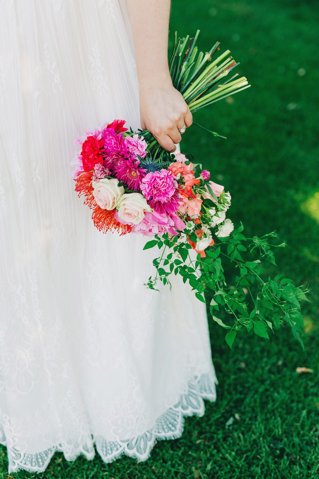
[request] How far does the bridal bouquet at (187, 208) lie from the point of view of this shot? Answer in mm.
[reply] Estimated at 994 mm.
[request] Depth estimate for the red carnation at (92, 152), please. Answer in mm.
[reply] It's 958 mm away.
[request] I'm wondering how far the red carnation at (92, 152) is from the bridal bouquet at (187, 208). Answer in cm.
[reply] approx 18.6 cm
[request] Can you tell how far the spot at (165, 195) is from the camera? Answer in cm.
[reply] About 95.5 cm.
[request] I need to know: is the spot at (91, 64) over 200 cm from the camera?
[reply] No
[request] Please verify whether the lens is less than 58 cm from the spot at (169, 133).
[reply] No
